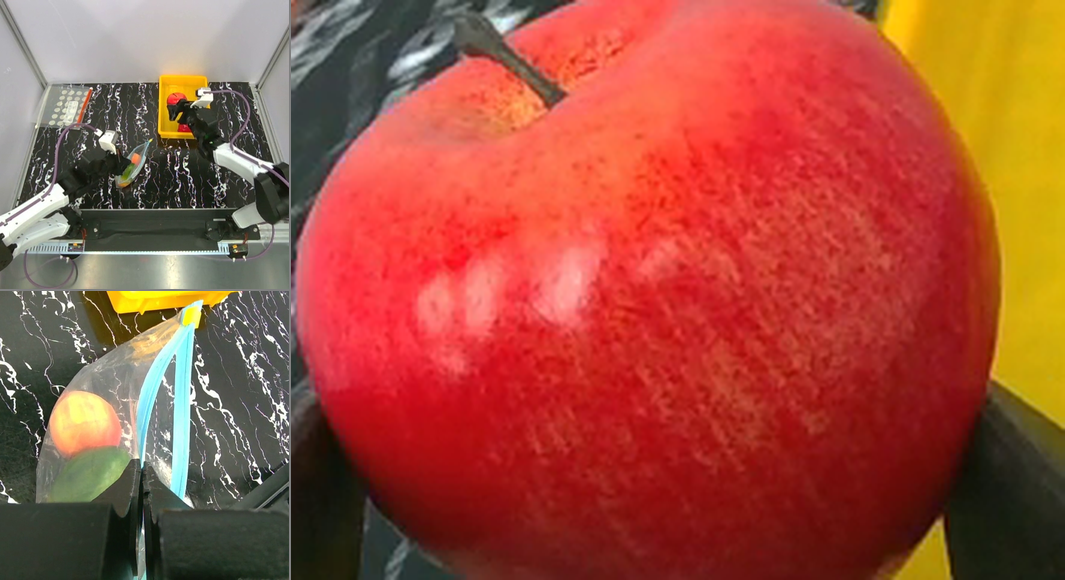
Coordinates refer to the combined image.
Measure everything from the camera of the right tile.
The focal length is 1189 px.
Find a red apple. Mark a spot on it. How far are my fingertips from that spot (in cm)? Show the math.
Where the fingertips would meet: at (657, 403), depth: about 14.9 cm
Red apple: at (655, 309), depth: about 10.3 cm
Forward = object depth - fingertip depth = 10.3 - 14.9 = -4.6 cm
Right of the fingertips: about 0.0 cm
Down from the fingertips: about -1.4 cm
Straight-line distance = sqrt(forward^2 + right^2 + down^2) = sqrt((-4.6)^2 + 0.0^2 + (-1.4)^2) = 4.8 cm
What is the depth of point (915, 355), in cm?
11.2
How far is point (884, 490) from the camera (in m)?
0.114
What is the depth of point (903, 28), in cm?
39.9
